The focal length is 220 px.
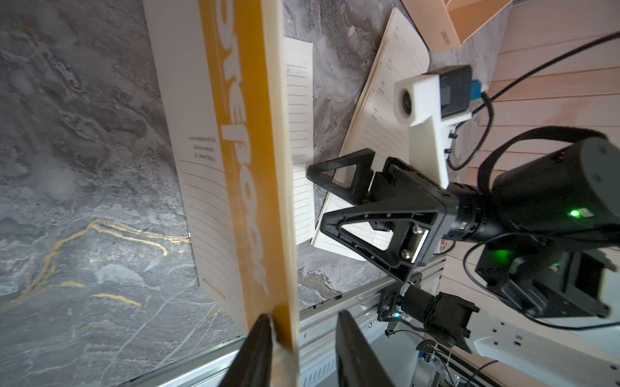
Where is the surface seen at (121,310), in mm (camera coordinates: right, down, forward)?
(-134, 78, 159)

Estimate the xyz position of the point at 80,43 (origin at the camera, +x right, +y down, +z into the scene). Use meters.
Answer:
(-0.123, -0.080, 0.120)

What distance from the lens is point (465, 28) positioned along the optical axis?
32.6 cm

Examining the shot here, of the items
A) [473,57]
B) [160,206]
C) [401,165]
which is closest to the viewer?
[160,206]

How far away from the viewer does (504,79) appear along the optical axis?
0.620 meters

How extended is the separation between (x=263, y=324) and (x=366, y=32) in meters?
0.304

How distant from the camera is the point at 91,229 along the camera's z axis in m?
0.139

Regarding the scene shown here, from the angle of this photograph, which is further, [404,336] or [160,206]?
[404,336]

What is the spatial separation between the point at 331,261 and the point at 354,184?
118mm

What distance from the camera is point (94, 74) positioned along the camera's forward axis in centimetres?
12.5

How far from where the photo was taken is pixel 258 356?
71mm

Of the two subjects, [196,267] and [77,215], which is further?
[196,267]

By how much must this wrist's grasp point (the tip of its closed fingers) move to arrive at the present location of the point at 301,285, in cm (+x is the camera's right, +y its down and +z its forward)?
(-0.4, 5.6, 18.6)

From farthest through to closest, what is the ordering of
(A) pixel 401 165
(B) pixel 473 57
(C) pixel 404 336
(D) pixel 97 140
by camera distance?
(C) pixel 404 336 > (B) pixel 473 57 > (A) pixel 401 165 > (D) pixel 97 140

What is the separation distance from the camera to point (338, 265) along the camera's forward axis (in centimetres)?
32.6

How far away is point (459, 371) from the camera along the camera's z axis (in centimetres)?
67.7

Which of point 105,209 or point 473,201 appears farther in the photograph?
point 473,201

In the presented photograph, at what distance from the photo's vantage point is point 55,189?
0.412ft

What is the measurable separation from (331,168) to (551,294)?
0.227 m

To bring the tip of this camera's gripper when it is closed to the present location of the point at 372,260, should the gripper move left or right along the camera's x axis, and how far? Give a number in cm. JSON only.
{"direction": "right", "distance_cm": 5.1}

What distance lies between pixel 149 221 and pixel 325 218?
12.9cm

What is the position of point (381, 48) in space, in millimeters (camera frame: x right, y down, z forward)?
(97, -177, 274)

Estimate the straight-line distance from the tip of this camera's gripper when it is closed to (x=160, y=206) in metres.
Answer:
0.133

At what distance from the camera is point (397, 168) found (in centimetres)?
22.0

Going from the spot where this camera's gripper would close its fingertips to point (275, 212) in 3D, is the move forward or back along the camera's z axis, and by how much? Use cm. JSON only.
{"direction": "back", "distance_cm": 1.8}

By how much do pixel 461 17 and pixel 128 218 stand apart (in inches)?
19.14

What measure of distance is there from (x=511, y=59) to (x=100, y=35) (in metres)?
0.896
